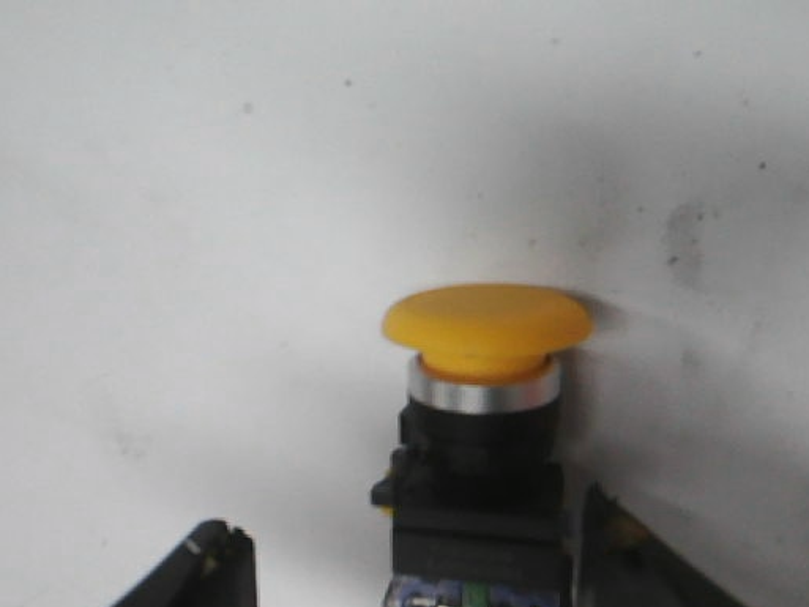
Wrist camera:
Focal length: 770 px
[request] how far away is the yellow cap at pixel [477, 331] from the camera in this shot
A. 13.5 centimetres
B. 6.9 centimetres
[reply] A
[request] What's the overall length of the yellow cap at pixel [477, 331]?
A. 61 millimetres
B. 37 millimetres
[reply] B
